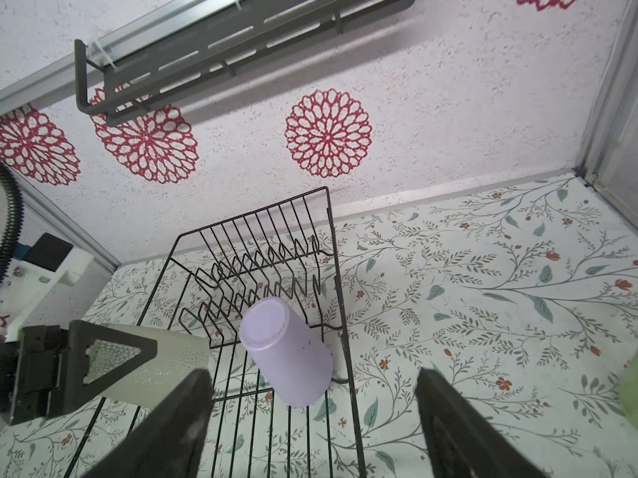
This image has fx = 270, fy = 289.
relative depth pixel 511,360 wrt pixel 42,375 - 12.9 centimetres
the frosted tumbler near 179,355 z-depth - 31.4 centimetres
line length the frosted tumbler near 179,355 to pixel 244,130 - 39.3 centimetres
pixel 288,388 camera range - 31.9 centimetres
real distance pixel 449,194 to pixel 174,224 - 67.6 centimetres
